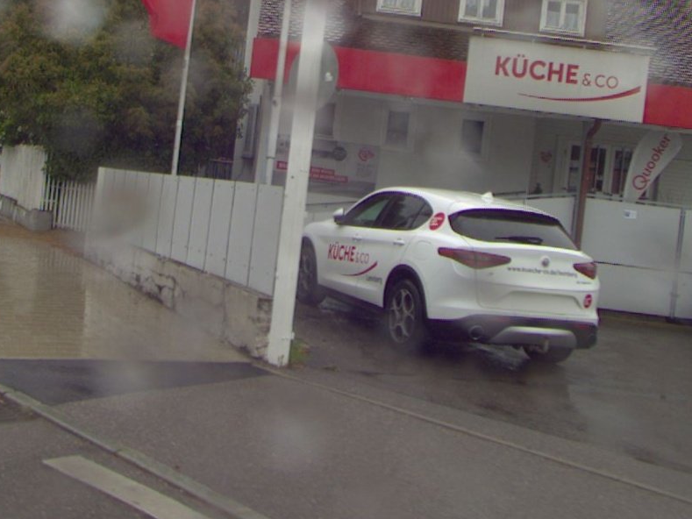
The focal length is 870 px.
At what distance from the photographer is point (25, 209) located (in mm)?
17320

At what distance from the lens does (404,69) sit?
13.5 metres

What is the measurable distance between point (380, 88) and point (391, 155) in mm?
3374

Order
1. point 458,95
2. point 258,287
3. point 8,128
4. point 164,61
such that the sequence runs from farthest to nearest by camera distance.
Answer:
point 8,128
point 164,61
point 458,95
point 258,287

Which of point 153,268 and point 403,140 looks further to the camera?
point 403,140

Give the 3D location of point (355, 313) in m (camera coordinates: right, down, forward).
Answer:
(0.09, 0.65, 11.25)

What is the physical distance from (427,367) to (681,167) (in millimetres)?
12255

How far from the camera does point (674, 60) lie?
59.9 ft

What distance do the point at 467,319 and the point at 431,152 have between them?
29.3ft

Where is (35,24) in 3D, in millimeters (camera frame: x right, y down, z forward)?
(-5651, -4115, 14936)

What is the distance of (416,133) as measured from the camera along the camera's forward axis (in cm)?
1688

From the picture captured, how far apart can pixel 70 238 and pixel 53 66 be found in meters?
2.96

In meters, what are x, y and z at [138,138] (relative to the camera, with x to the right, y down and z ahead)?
(-3.80, -2.12, 15.34)

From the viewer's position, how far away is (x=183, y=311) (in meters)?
8.93

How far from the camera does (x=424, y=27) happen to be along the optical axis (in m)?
17.8

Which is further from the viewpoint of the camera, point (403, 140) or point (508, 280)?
point (403, 140)

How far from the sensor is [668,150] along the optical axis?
15.1 metres

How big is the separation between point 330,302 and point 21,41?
7.76 m

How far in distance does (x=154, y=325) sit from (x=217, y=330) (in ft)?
2.30

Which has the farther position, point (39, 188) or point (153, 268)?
point (39, 188)

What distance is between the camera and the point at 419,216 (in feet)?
30.4

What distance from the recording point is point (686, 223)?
1491 centimetres

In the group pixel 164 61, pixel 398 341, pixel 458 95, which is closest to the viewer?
pixel 398 341
